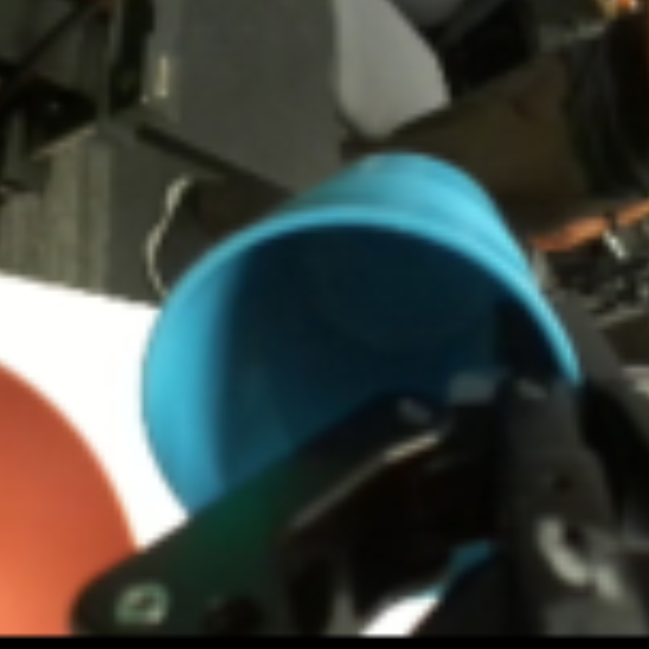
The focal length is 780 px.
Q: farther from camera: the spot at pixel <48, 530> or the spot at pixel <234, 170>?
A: spot at pixel <234, 170>
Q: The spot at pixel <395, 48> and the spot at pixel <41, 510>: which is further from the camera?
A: spot at pixel <395, 48>
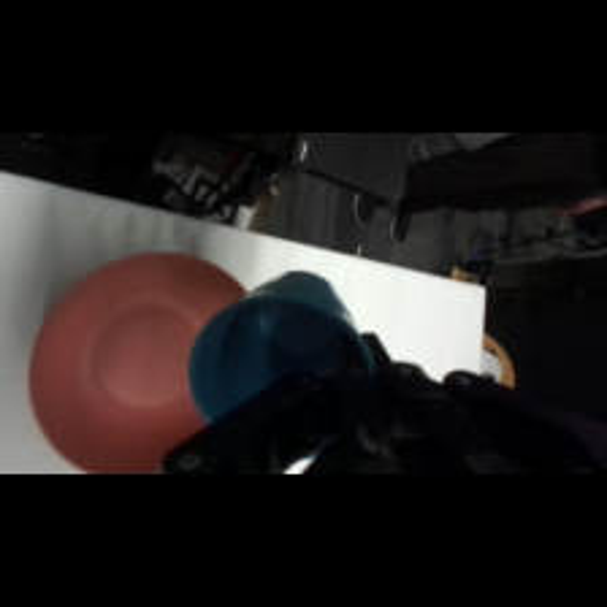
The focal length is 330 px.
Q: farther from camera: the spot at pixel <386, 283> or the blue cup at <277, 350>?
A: spot at pixel <386, 283>
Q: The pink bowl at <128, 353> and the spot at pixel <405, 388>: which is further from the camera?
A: pink bowl at <128, 353>
